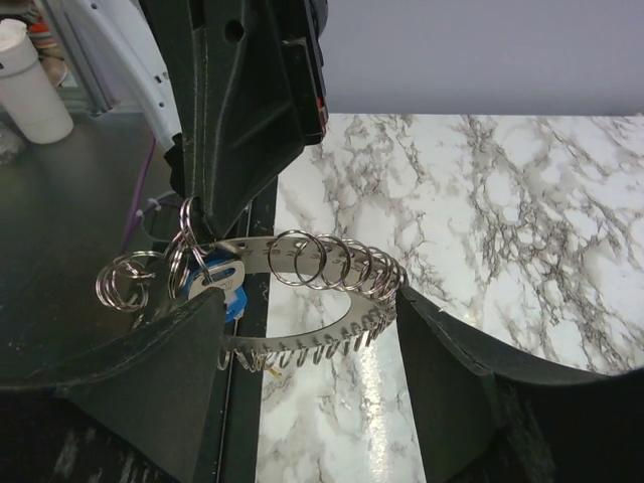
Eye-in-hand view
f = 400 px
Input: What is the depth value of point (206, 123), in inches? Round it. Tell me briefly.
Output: From the lens, point (206, 123) is about 6 inches away.
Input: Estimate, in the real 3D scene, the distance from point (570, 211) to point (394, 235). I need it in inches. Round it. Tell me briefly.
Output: Point (570, 211) and point (394, 235) are 11 inches apart.
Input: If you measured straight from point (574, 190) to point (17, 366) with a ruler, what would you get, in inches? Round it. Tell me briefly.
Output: Between point (574, 190) and point (17, 366), the distance is 31 inches.
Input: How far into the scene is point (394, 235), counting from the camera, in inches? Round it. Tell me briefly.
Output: Point (394, 235) sits 22 inches from the camera.
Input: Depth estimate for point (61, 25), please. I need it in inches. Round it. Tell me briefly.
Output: The camera is separated from point (61, 25) by 24 inches.
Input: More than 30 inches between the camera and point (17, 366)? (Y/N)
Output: N
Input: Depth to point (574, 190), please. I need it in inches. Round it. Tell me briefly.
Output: From the lens, point (574, 190) is about 24 inches away.
